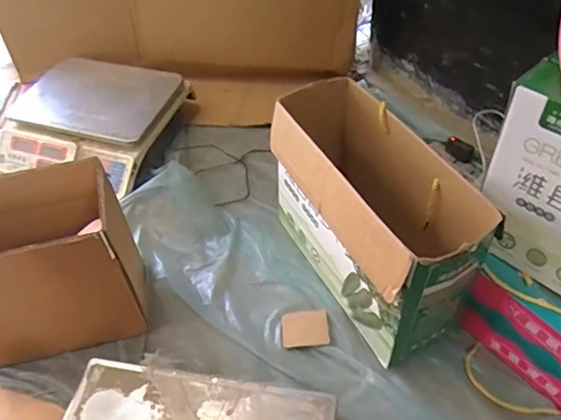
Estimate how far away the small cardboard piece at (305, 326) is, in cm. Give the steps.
Endpoints: (280, 328), (328, 328)
Physical size ≈ 7.6 cm
Size in pixels = 328 - 280 = 48 px
Focal length ≈ 520 px
Distance from the camera = focal length * physical size / size in pixels = 520 * 7.6 / 48 = 82.3 cm
